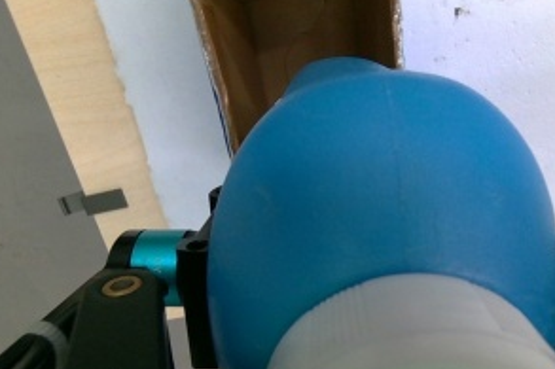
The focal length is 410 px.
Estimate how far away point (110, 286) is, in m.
0.081
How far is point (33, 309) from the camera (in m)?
1.220
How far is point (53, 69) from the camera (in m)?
0.382
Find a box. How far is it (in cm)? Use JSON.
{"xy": [279, 19], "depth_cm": 35.3}
